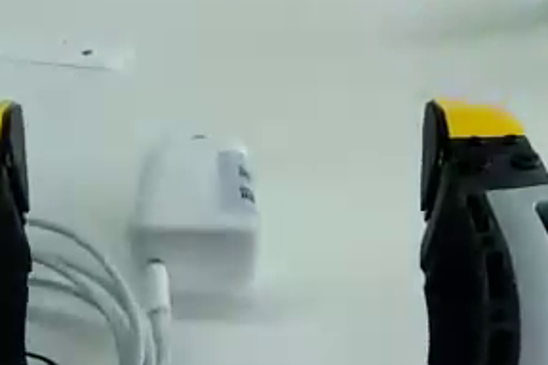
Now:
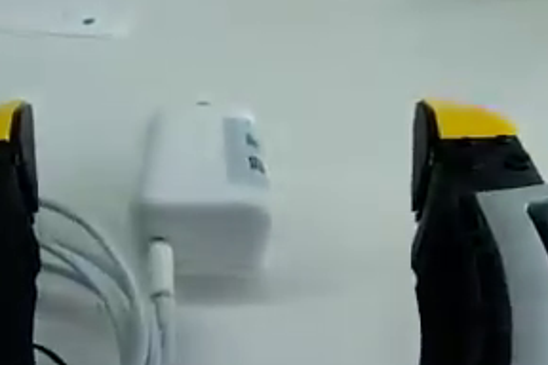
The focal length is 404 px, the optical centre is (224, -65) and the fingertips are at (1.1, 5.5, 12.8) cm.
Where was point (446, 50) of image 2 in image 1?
[437, 85]
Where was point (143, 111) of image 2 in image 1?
[140, 142]
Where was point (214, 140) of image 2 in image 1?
[209, 171]
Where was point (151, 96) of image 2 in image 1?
[147, 127]
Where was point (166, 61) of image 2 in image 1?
[162, 94]
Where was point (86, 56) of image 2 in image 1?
[84, 86]
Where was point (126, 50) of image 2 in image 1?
[123, 82]
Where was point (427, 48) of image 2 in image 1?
[418, 83]
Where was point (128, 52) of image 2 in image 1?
[125, 84]
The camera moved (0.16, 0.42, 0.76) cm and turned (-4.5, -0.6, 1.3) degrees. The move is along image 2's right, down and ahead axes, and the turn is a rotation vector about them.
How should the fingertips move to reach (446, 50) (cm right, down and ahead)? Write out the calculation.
In image 1: (437, 85)
Lens distortion: too large to triangulate
Estimated depth ≈ 23.1 cm
Right of the camera ≈ 14.7 cm
Down from the camera ≈ 7.6 cm
Offset = (right, down, depth) − fingertips = (14.7, 7.6, 23.1) − (1.1, 5.5, 12.8) = (13.6, 2.1, 10.3) cm
If I closed now, would that point be between the fingertips? no
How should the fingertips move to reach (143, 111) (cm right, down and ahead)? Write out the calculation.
In image 1: (140, 142)
Lens distortion: too large to triangulate
Estimated depth ≈ 18.2 cm
Right of the camera ≈ -4.0 cm
Down from the camera ≈ 8.6 cm
Offset = (right, down, depth) − fingertips = (-4.0, 8.6, 18.2) − (1.1, 5.5, 12.8) = (-5.1, 3.1, 5.4) cm
If I closed now, would that point be between the fingertips? no
